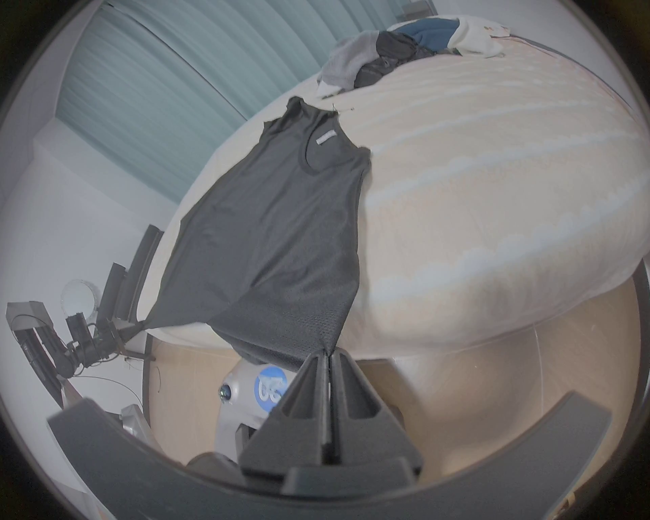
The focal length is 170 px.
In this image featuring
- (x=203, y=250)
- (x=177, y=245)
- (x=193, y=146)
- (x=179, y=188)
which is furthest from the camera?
(x=179, y=188)

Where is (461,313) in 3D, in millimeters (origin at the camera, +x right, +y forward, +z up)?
(87, 92, -34)

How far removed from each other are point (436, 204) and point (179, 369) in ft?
5.54

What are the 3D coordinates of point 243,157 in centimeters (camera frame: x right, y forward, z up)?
(-22.8, 42.8, 28.8)

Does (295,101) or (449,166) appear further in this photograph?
(295,101)

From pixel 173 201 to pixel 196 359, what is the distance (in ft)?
7.24

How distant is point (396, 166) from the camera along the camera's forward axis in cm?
14.5

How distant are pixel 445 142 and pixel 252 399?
52.1cm

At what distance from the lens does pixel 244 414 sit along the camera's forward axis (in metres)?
0.29

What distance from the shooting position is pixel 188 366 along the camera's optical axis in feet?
2.98

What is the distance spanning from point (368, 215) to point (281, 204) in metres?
0.13

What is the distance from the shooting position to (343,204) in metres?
0.15

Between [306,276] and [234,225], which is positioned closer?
[306,276]

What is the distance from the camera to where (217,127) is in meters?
1.25

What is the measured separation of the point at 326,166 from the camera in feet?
0.67

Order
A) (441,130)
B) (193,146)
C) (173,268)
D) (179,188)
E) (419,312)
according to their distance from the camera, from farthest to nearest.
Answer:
(179,188) → (193,146) → (173,268) → (441,130) → (419,312)

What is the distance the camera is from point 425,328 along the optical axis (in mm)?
105

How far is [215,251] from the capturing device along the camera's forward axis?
27.9 centimetres

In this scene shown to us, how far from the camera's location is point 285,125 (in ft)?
1.17

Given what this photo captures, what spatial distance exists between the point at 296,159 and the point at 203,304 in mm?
277

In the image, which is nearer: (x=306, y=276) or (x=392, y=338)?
(x=392, y=338)

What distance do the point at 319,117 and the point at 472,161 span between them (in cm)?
28.2

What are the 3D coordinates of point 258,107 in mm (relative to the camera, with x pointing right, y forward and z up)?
(-578, 1171, 1322)
